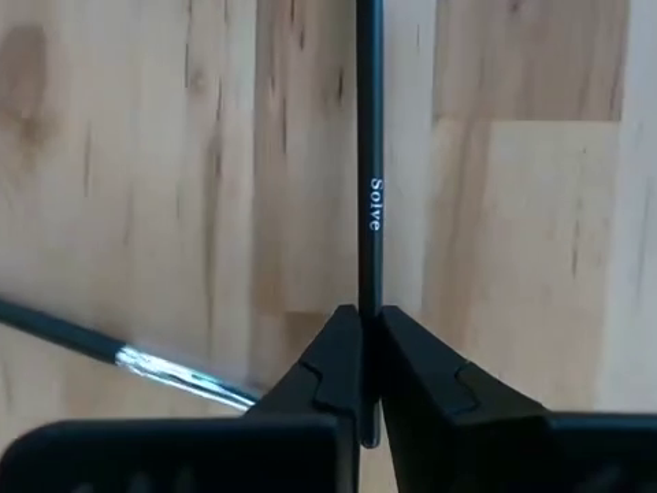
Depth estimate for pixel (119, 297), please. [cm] Roughly 11.9cm.
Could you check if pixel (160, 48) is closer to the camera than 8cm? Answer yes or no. No.
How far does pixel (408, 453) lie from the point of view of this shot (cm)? Roughly 7.6cm.
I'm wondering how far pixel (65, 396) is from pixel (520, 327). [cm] Roughly 12.3cm.
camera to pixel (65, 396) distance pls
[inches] Roughly 4.8in.
